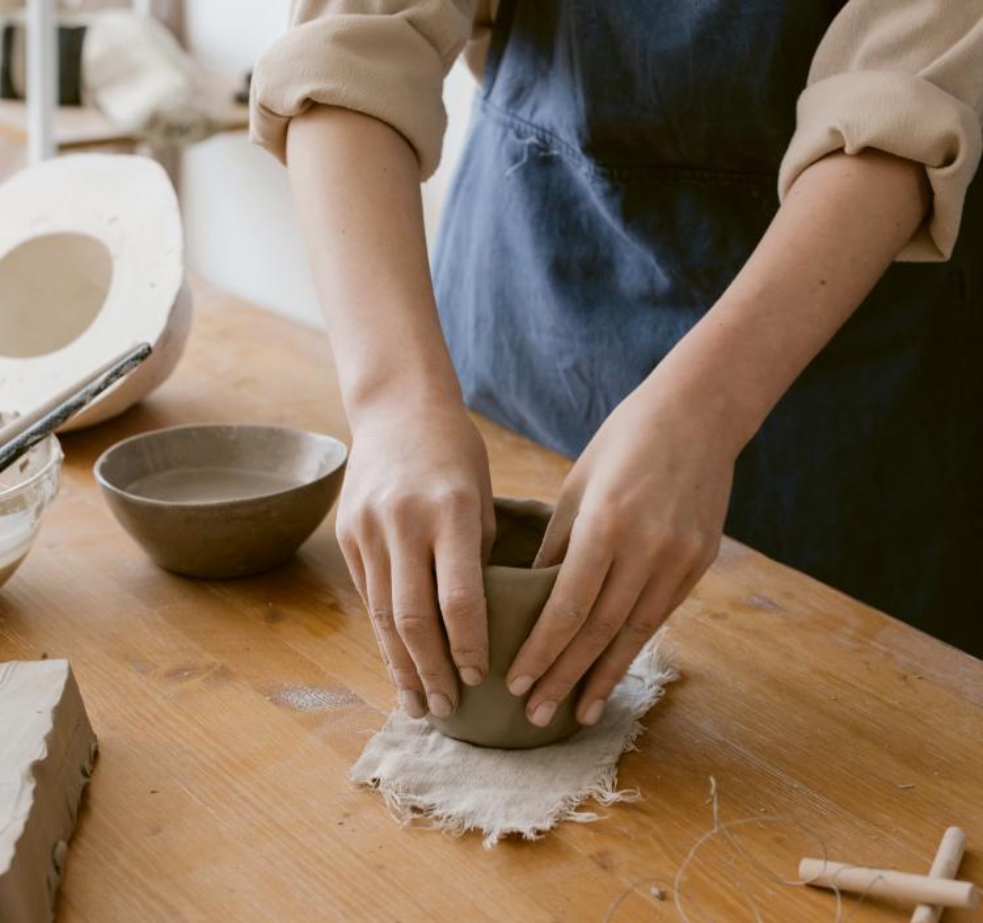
Looking at this photo, is the frayed linen cloth farther from the camera than the ceramic bowl seen at <222, 493>? Reply YES or NO.
Answer:
NO
Looking at this photo, is the clay pot farther from the camera than the spot at <928, 310>? Reply YES or NO.
Answer:
NO
If I'm looking through this camera, how far away is the spot at <649, 711> in mm? A rough figure will do.
Answer:
~1105 mm
Could you estimate how far the spot at <873, 747> is from the camera in mm? A rough figure will do.
Answer:
~1078 mm
At what distance from the camera does the spot at <240, 640> appear in mm? A rough figure will do.
Answer:
~1154 mm
How far are the frayed linen cloth seen at <511, 774> and the spot at <928, 310> from each other in mm? A rough figure will do.
Answer:
~532 mm
Based on this photo, what's the distance between the clay pot seen at <509, 633> and the ceramic bowl seen at <222, 493> in mm? A rough figure will do.
Answer:
~308 mm
